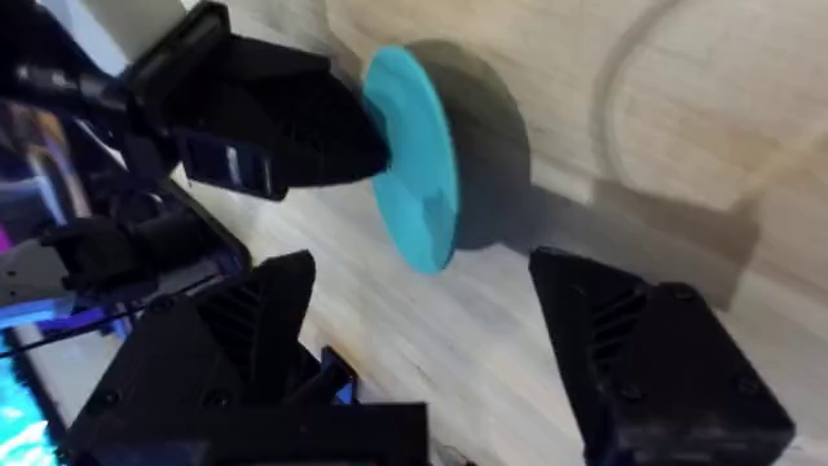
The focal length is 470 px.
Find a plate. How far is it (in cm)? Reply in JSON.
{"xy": [418, 174], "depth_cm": 24.3}
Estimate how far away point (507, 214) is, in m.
0.24
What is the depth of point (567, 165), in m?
0.21
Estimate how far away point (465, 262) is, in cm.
27.6
